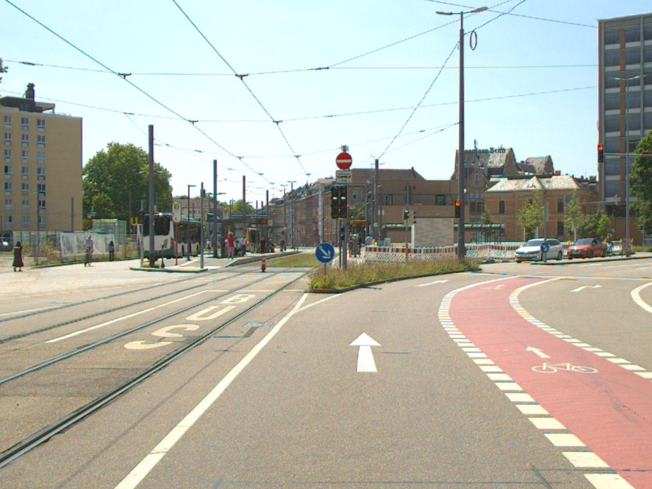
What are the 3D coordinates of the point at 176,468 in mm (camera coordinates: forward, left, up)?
(6641, 1045, -1496)

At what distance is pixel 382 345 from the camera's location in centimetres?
1443

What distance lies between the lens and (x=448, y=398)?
956cm

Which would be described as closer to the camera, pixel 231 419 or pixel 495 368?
pixel 231 419

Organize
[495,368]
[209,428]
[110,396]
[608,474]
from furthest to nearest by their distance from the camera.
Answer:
1. [495,368]
2. [110,396]
3. [209,428]
4. [608,474]

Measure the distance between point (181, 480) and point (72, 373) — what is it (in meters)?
5.57

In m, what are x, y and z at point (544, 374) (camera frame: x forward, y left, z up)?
(11.27, -2.66, -1.51)

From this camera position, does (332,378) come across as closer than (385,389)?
No

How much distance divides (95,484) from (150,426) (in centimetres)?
202

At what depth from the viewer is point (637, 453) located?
7088 mm

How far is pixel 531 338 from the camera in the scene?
51.8ft

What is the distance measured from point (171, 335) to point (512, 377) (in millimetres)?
6873

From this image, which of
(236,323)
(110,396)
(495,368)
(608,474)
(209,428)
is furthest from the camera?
(236,323)

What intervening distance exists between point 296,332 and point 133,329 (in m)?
3.00

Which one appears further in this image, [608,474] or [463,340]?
[463,340]

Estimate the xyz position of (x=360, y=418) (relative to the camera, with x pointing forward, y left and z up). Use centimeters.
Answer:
(862, -32, -153)

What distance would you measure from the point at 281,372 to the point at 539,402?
138 inches

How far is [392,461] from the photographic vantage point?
6849 mm

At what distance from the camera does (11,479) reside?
6.44 metres

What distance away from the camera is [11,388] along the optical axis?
409 inches

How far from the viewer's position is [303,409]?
8.99m

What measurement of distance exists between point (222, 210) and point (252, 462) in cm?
7410

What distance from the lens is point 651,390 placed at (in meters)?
10.1
